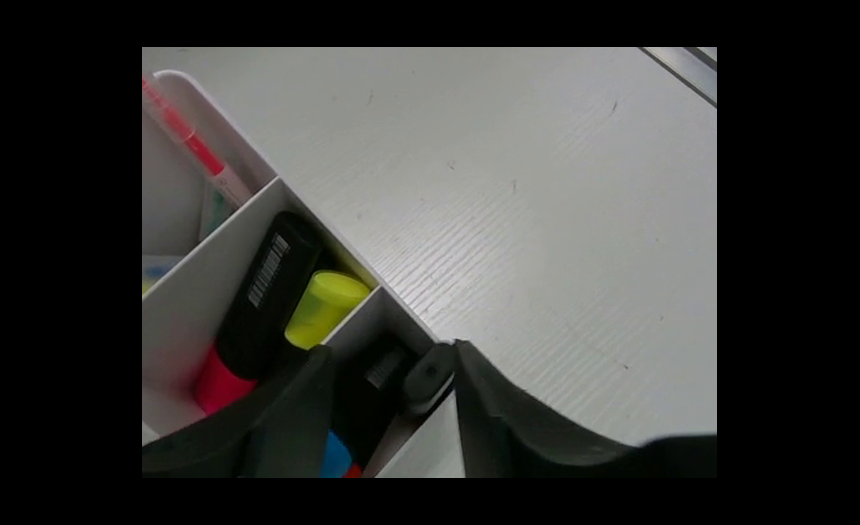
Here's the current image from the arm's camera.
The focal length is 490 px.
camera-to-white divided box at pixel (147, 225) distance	19.9cm
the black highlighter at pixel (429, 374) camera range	15.9cm
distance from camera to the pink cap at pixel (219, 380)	21.2cm
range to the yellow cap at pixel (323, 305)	19.3cm
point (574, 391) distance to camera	26.7cm
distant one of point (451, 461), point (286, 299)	point (451, 461)
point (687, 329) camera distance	28.3cm
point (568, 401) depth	26.5cm
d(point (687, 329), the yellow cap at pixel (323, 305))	21.1cm
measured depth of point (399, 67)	34.6cm
